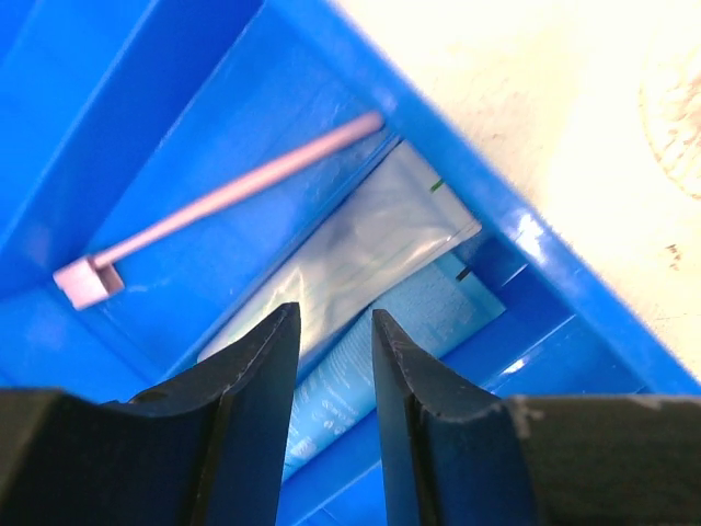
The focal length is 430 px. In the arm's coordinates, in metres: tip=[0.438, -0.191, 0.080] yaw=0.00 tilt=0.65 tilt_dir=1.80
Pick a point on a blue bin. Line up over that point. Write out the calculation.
Blue bin: pixel (137, 103)
Going straight down, the gripper lands at: (354, 282)
Error right in the image ~ -0.087 m
Error up in the image ~ 0.075 m
Image right, in the arm's axes = (cos(yaw), sin(yaw)) = (cos(0.00), sin(0.00)) = (1.000, 0.000)
Image up, in the arm's axes = (-sin(yaw), cos(yaw)) = (0.000, 1.000)
Move = error right * image right + error up * image up = -0.087 * (1.000, 0.000) + 0.075 * (0.000, 1.000) = (-0.087, 0.075) m
Target = tip + move = (0.438, -0.191) + (-0.087, 0.075) = (0.351, -0.116) m
Length of the move = sqrt((-0.087)**2 + 0.075**2) = 0.115 m
Lined up before the move (within 0.02 m)? 0.115 >= 0.02, so no
